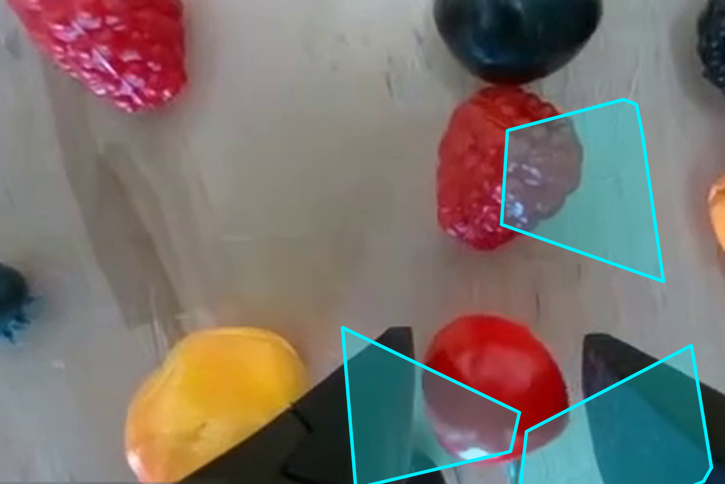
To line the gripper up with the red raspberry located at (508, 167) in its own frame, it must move 3.4cm up.
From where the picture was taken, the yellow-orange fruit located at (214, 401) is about 9.5cm away.
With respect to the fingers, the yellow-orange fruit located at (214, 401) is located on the left.
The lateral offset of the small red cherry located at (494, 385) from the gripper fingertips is 0.2cm left.
